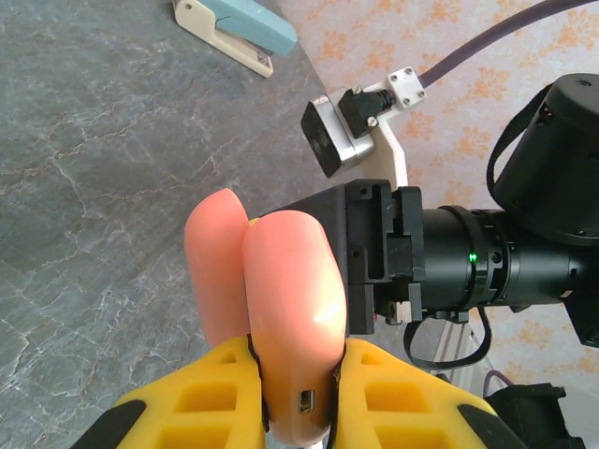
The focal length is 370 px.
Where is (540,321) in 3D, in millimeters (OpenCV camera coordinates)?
(419, 164, 623)

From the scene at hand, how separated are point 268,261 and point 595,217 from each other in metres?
0.158

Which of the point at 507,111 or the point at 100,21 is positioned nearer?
the point at 100,21

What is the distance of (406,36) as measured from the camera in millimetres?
621

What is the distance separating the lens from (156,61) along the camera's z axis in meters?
0.350

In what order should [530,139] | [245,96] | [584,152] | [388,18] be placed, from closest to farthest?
[584,152] → [530,139] → [245,96] → [388,18]

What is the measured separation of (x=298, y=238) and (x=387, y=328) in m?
0.419

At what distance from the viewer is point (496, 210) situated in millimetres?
205

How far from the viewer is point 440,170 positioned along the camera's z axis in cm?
64.9

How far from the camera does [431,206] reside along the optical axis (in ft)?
2.205

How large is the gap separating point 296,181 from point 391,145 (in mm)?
263

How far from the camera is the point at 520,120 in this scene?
18.7 cm

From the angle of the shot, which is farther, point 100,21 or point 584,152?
point 100,21

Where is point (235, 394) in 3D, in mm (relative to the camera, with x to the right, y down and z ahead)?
(-12, 33, 71)

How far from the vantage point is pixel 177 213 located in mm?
295

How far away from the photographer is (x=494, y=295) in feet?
0.628

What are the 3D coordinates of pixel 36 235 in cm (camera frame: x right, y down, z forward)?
(-15.0, 0.6, 21.2)

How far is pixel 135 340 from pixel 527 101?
62.5 centimetres

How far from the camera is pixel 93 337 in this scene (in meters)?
0.213

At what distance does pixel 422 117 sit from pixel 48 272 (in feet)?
1.990

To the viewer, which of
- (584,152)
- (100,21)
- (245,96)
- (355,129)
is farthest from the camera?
(245,96)

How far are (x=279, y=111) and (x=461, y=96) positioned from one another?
324 millimetres

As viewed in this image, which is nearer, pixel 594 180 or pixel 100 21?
pixel 594 180
